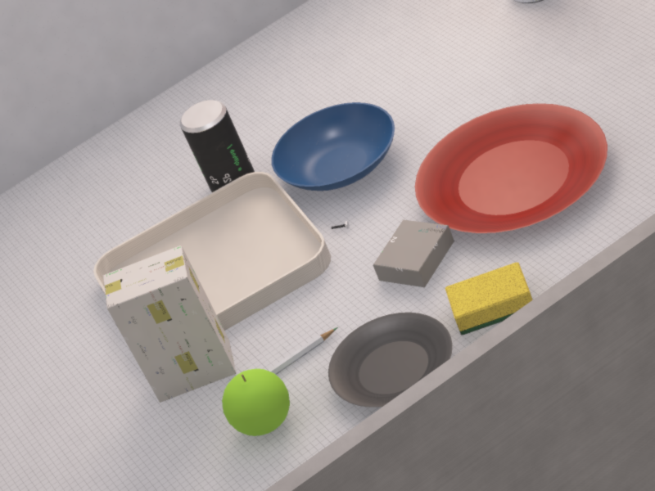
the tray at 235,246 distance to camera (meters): 2.18
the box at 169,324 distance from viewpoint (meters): 1.93
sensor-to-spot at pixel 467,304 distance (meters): 1.91
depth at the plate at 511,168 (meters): 2.11
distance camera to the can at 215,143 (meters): 2.21
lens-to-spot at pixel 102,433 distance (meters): 1.99
